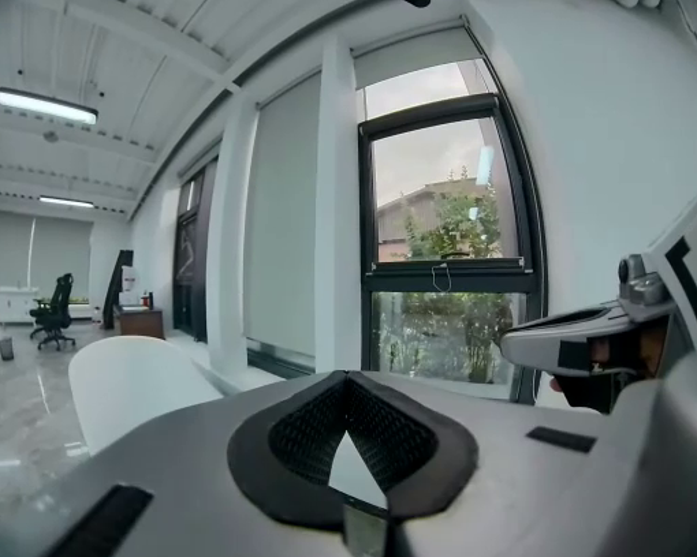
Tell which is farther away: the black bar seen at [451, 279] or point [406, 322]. Of the black bar seen at [451, 279] and point [406, 322], the more remote from the camera is point [406, 322].
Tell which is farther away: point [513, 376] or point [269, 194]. Of point [513, 376] and point [269, 194], the more remote from the camera is point [269, 194].
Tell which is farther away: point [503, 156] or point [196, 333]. Of point [503, 156] and point [196, 333], the more remote from the camera is point [196, 333].
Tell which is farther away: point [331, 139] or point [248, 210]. Of point [331, 139] and point [248, 210], the more remote from the camera is point [248, 210].
